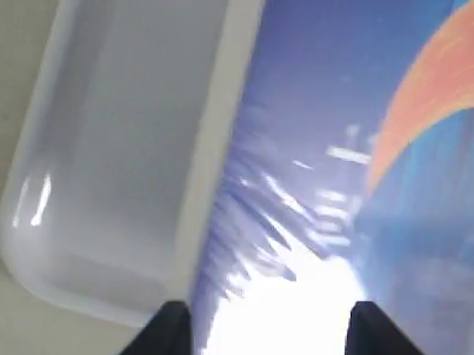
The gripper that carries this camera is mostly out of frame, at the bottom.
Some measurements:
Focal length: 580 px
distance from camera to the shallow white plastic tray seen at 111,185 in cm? 24.1
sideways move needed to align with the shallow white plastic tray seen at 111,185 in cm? left: 6.6
